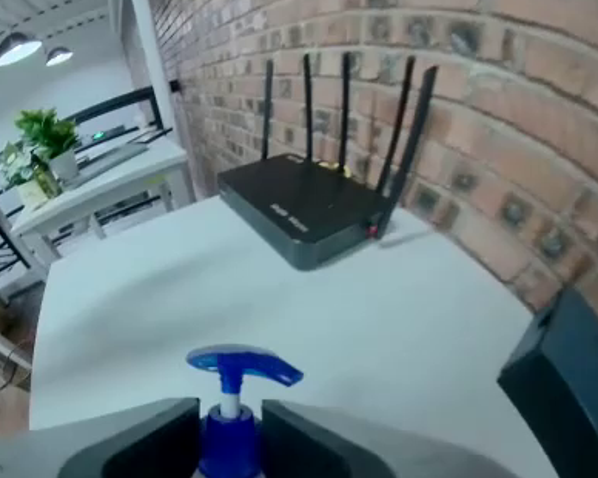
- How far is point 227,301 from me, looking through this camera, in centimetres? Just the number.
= 23.7
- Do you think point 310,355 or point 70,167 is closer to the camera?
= point 310,355
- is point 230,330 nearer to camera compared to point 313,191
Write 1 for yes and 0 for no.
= 1
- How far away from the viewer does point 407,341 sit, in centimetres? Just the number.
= 21.9
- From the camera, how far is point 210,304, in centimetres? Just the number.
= 23.2
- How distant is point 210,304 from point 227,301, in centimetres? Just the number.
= 1.9
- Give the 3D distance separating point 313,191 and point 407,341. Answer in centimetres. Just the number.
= 22.1
